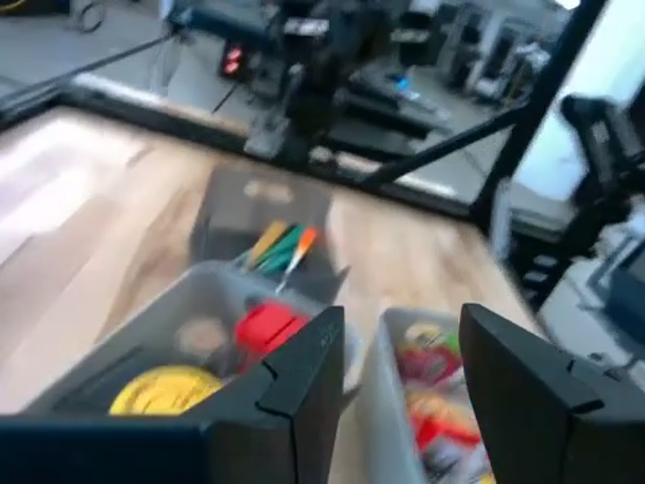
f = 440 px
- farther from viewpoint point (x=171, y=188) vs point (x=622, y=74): Point (x=622, y=74)
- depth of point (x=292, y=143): 0.74 meters
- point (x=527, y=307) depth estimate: 0.61 meters
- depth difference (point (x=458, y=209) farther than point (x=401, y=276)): 0.24 meters
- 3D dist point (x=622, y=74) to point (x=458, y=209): 4.36 meters
